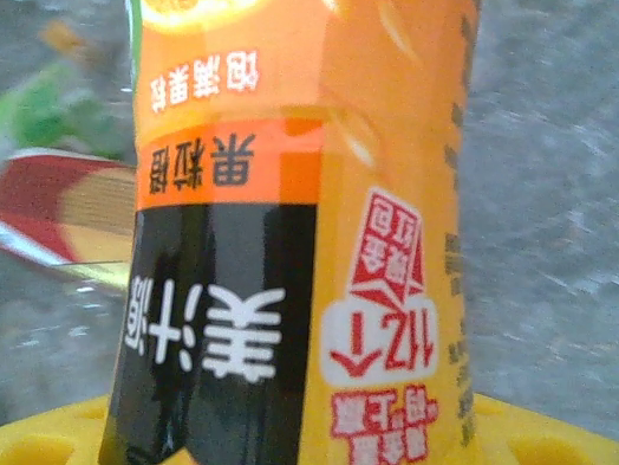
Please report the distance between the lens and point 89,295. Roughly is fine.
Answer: Around 0.28 metres.
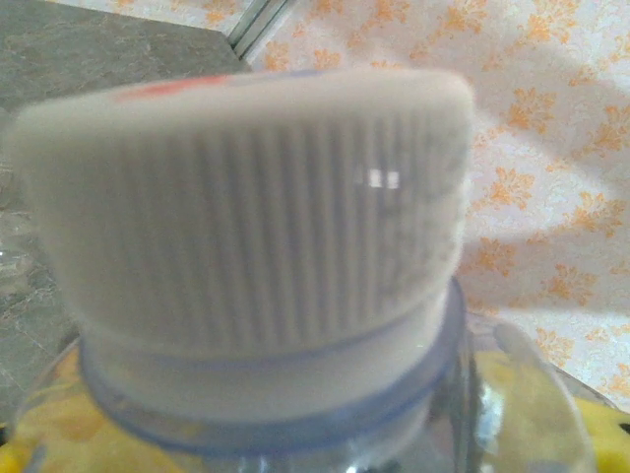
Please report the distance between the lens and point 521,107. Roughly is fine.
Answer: Around 0.45 metres.
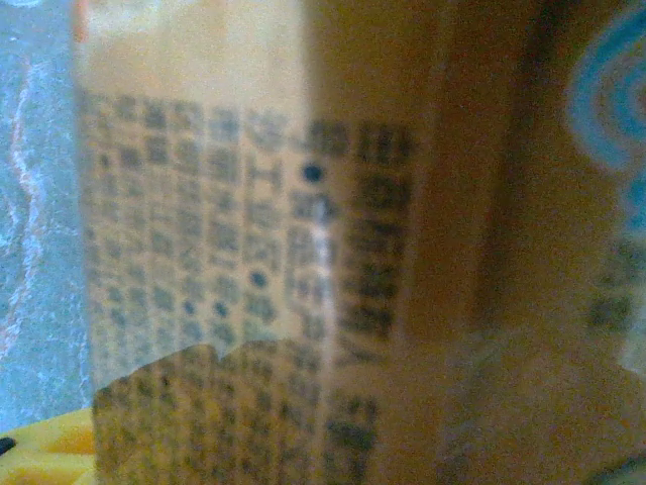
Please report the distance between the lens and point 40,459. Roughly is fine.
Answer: Around 0.06 metres.
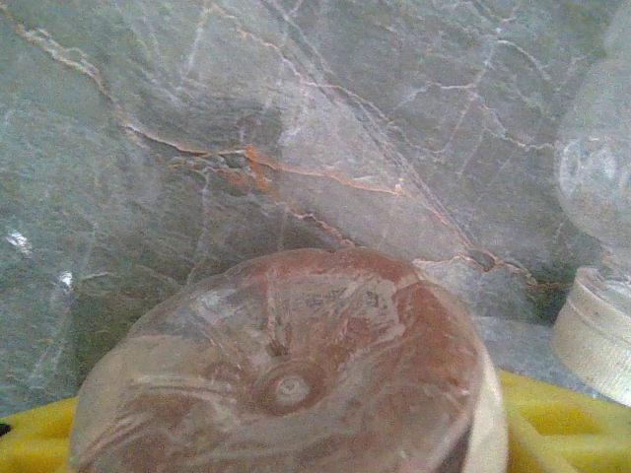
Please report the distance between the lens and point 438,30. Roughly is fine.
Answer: Around 0.09 metres.
